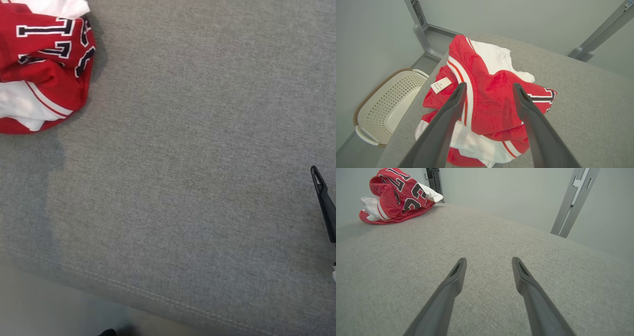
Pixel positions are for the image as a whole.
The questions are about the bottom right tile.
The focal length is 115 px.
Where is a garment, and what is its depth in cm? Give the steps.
Position in the image: (396, 196)
Edges: (384, 224), (413, 178)
Apparent span = √((413 - 384)² + (224 - 178)²) = 54 px
Physical span ≈ 14.3 cm
Depth = focal length × physical span / apparent span = 115 × 14.3 / 54 = 30.5 cm
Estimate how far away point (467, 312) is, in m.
0.123
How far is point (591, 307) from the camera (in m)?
0.130
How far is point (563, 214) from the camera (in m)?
0.511
